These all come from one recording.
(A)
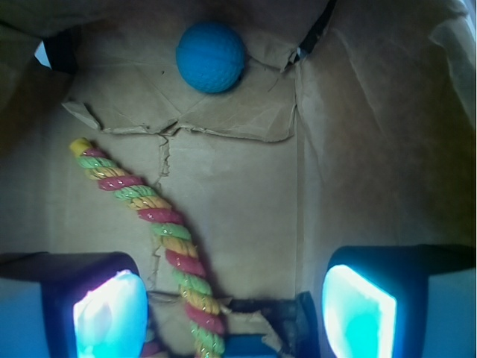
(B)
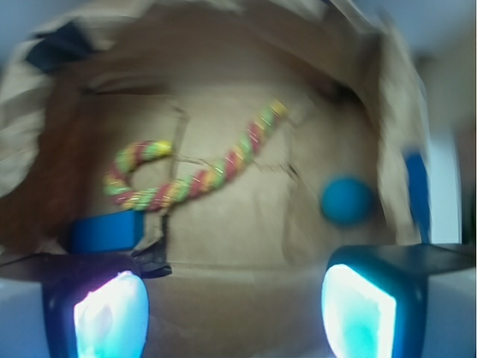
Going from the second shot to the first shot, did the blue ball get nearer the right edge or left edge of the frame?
left edge
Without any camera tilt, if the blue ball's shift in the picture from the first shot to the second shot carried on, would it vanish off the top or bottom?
bottom
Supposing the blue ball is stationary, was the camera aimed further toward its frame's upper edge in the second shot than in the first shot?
yes
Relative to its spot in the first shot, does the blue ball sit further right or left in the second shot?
right
